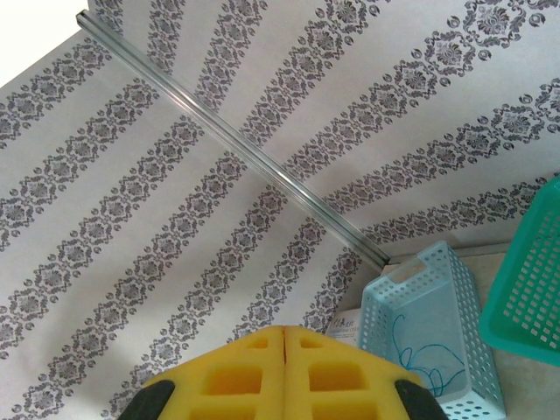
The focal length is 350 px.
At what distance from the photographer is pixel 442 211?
0.68 metres

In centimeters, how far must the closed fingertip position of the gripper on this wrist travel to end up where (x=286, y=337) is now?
1.3

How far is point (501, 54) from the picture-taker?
0.40 metres

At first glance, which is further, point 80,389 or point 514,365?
point 80,389

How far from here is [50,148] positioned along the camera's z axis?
2.327ft

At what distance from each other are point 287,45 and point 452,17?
0.835 feet

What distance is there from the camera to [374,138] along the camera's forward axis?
2.051 feet

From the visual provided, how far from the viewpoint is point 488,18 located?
0.38 meters

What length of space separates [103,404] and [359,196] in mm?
682

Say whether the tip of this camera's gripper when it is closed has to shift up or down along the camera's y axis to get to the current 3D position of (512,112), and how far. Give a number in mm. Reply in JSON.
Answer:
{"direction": "up", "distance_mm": 169}

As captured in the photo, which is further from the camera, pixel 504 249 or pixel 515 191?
pixel 504 249

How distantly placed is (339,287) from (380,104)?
513 millimetres

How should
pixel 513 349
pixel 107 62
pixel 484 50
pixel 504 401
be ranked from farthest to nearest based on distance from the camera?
pixel 107 62 > pixel 504 401 > pixel 484 50 > pixel 513 349

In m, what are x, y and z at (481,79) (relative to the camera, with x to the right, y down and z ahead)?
(0.258, -0.172, 0.436)

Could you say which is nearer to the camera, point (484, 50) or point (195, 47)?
point (484, 50)

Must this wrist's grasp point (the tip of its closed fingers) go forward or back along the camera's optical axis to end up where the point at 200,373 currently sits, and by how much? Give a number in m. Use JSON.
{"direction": "back", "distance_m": 0.027}

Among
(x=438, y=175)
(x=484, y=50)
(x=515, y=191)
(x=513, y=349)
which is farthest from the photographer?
(x=438, y=175)

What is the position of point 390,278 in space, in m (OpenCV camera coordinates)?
(0.227, 0.134, 0.706)

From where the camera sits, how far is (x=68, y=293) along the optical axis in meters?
0.68

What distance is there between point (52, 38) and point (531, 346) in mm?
1026

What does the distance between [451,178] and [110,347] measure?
72.8cm

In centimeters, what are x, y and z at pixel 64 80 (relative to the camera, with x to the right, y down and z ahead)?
(-47.1, -29.2, 74.3)

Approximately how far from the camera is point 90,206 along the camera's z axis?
720 mm

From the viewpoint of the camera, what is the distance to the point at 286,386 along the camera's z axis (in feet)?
0.20

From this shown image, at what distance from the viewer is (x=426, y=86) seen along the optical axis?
19.13 inches

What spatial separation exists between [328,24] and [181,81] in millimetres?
436

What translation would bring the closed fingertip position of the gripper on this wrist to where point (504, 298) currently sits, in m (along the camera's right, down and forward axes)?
(0.281, 0.072, 0.335)
